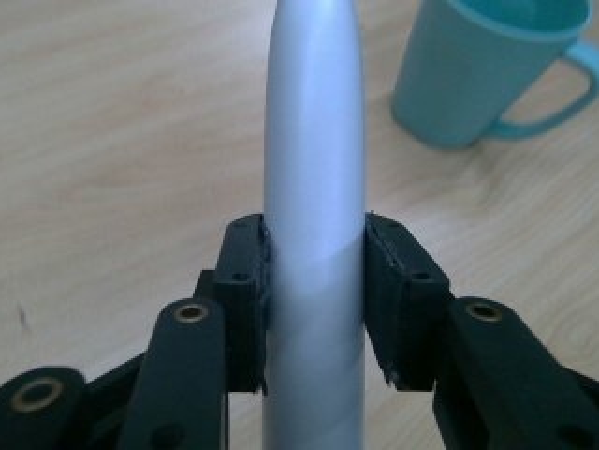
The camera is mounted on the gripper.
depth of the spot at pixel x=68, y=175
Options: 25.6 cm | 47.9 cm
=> 25.6 cm
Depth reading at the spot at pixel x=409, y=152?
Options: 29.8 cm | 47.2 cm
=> 29.8 cm
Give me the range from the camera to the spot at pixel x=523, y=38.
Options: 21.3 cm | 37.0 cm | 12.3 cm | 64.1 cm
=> 21.3 cm
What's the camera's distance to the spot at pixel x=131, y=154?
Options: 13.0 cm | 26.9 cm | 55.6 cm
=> 26.9 cm
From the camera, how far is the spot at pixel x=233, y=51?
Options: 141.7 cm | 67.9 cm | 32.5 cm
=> 32.5 cm
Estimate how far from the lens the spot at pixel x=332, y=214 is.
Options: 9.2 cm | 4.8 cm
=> 9.2 cm
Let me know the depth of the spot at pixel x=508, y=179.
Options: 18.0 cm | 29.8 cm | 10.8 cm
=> 29.8 cm
